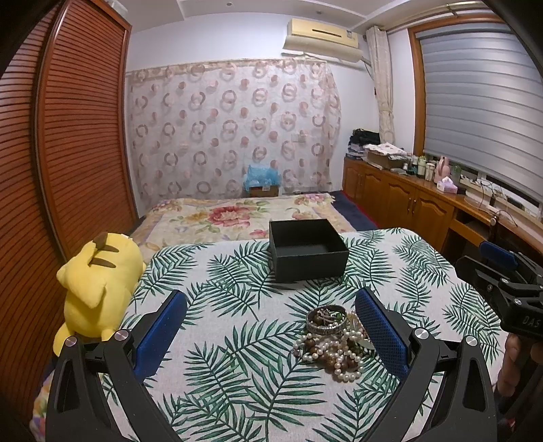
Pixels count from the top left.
How much distance separates the camera from the surface at (316, 145) (meters)? Just the number.
2.12
camera distance: the surface at (407, 80) less than the surface at (160, 283)? True or false?
False
Checking: how far is the surface at (353, 128) from my camera right now (meters)? Just the number.
2.10
